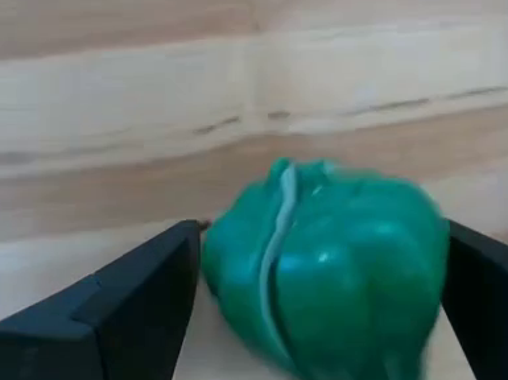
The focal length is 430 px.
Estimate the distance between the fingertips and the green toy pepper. approximately 3.2 centimeters
